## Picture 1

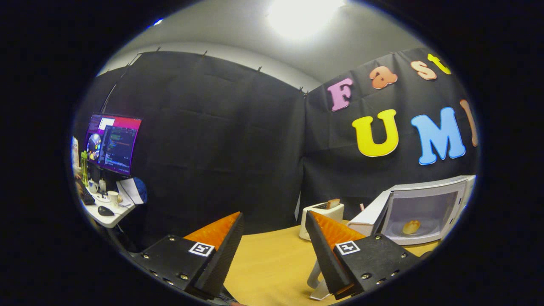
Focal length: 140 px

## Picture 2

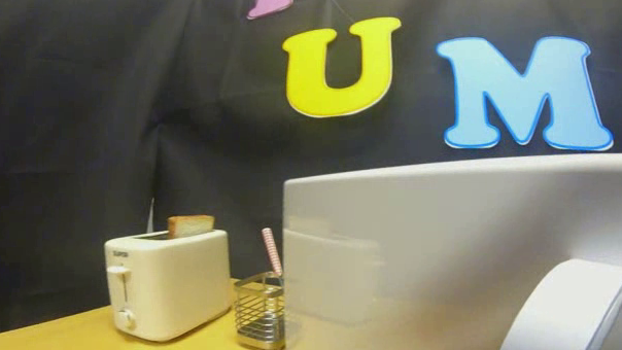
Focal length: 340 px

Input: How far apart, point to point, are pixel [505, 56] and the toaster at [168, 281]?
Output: 783mm
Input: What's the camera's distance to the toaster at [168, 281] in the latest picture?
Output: 429mm
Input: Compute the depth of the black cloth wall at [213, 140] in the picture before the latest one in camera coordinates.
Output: 779mm
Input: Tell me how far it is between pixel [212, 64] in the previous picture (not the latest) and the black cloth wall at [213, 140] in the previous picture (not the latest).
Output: 745mm
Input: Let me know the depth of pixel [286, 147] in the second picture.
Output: 815mm
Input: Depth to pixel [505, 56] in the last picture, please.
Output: 590mm
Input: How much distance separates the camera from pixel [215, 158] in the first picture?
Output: 781mm
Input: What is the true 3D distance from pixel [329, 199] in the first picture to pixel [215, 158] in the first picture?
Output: 811mm
